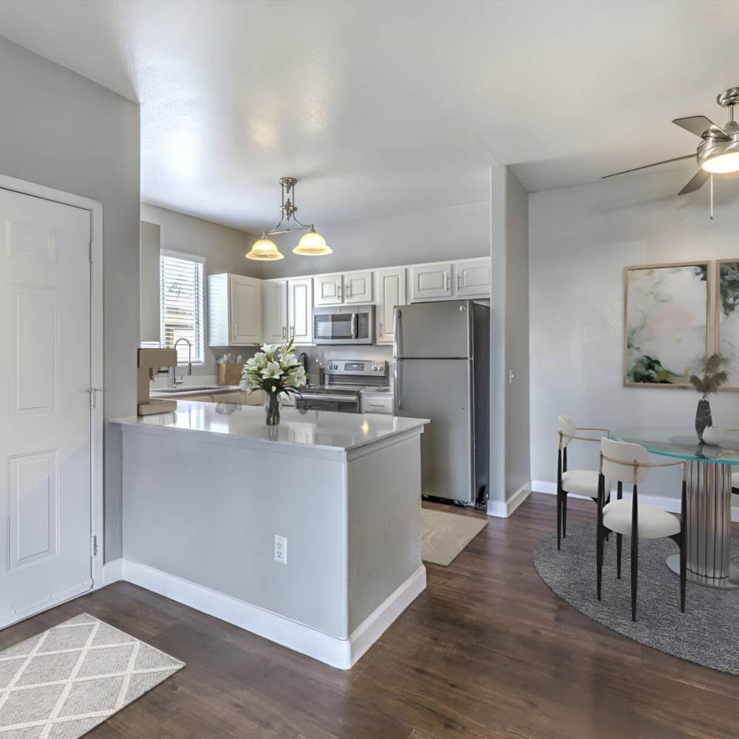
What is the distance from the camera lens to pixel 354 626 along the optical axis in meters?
2.01

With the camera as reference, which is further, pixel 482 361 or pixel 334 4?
pixel 482 361

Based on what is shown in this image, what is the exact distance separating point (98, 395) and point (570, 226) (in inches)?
158

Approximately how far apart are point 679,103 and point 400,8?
6.21ft

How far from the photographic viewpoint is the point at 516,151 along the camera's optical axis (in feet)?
11.5

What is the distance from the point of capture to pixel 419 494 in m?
2.61

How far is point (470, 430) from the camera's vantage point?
3943 mm

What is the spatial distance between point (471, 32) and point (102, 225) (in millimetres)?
2182

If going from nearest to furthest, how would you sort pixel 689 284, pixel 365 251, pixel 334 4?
pixel 334 4, pixel 689 284, pixel 365 251

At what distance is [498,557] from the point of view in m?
3.04

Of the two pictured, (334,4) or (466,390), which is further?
(466,390)

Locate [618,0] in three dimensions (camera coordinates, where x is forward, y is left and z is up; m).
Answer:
(2.00, -1.06, 1.58)

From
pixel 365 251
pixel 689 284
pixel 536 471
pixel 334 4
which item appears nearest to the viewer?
pixel 334 4

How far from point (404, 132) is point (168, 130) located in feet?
5.30

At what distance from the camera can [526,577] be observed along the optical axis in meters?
2.76

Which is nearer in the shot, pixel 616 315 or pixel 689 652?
pixel 689 652

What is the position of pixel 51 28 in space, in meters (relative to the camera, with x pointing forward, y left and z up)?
(2.15, 1.47, 1.57)

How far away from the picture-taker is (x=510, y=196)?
390 centimetres

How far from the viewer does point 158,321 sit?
143 inches

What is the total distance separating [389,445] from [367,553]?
50cm

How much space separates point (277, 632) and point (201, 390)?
130 inches

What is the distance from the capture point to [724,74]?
252cm

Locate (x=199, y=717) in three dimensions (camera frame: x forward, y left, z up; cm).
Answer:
(168, 61, -125)
